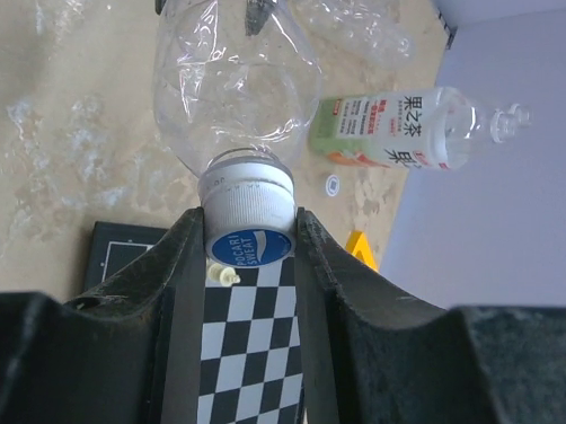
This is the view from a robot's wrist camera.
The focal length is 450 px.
Does nudging the cap @ (245,191) on its right side, as the camera sees it, move it closer or farther, relative to the bottle @ (435,126)? farther
Would the cap @ (245,191) need a longer hook than the bottle @ (435,126) to pull it in to the camera? no
To list the bottle @ (435,126) ahead of the cap @ (245,191) when naming things across the image from one edge to the other, which edge, left or right, do you begin at? right
Would `dist(the cap @ (245,191)) > dist(the bottle @ (435,126))` evaluate to true, with dist measured from the camera? no
